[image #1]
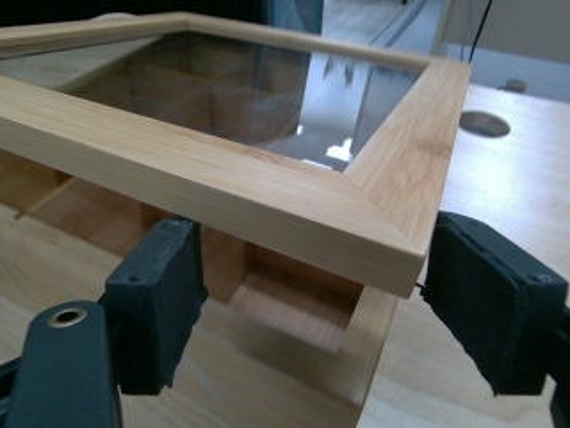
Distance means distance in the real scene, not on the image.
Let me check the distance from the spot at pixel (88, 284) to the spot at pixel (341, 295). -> Roughly 13.0 cm.
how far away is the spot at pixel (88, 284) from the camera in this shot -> Roughly 14.1 cm.
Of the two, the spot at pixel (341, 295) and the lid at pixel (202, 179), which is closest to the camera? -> The lid at pixel (202, 179).
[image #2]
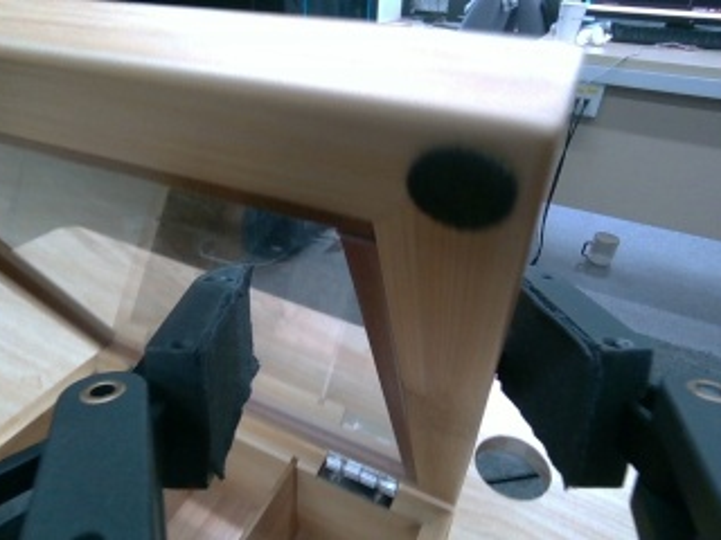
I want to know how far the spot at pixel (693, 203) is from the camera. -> Roughly 132.6 cm.
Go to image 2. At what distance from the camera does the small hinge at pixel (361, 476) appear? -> Roughly 23.5 cm.
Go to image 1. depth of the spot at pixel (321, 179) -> Roughly 8.8 cm.
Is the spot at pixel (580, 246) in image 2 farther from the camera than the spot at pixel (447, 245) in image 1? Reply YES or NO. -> YES.
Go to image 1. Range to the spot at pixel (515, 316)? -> Roughly 6.6 cm.
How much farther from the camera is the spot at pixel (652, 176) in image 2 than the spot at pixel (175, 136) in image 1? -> 123.0 cm.
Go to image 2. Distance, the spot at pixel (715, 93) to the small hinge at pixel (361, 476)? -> Roughly 136.5 cm.
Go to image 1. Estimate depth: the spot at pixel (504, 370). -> Roughly 6.8 cm.
